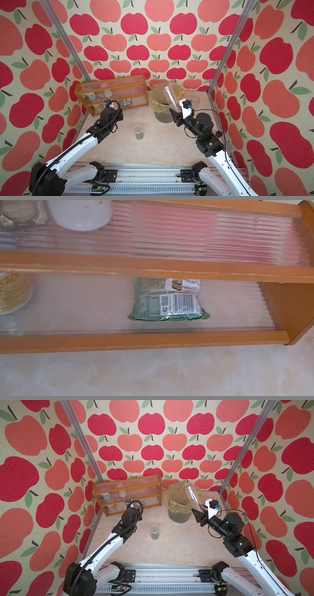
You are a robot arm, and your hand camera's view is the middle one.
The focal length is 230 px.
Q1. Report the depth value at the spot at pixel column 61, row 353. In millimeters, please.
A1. 344 millimeters

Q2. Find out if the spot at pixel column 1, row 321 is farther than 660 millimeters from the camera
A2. no

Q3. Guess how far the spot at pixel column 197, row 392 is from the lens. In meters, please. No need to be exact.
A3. 0.32 meters

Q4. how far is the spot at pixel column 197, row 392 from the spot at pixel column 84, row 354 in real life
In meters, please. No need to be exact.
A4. 0.17 meters

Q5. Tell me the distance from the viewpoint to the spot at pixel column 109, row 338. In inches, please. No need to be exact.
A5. 13 inches

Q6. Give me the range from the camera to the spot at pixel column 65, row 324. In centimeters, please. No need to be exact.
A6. 36 centimeters

